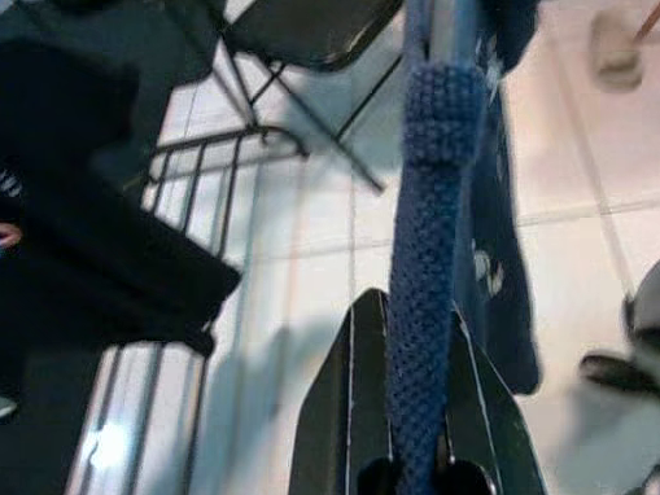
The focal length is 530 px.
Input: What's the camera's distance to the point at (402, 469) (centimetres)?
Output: 6.4
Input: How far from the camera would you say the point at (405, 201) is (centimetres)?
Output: 7.2
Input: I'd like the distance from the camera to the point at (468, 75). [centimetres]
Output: 7.0
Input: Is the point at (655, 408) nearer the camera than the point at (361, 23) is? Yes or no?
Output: Yes
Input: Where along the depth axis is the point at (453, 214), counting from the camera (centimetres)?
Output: 7.0
